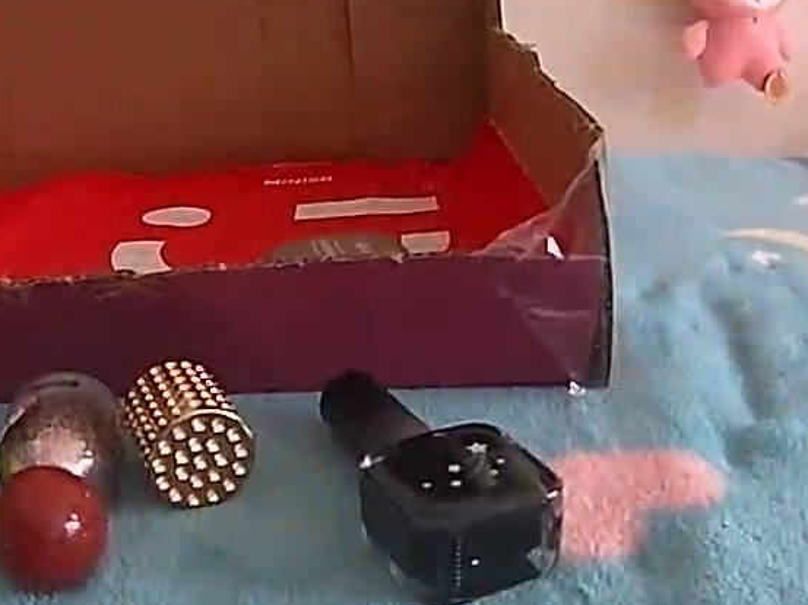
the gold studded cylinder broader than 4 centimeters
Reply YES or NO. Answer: NO
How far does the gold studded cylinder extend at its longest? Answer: around 3.7 centimeters
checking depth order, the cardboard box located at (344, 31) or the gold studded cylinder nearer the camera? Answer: the gold studded cylinder
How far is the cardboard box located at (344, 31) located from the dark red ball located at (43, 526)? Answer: around 34.8 centimeters
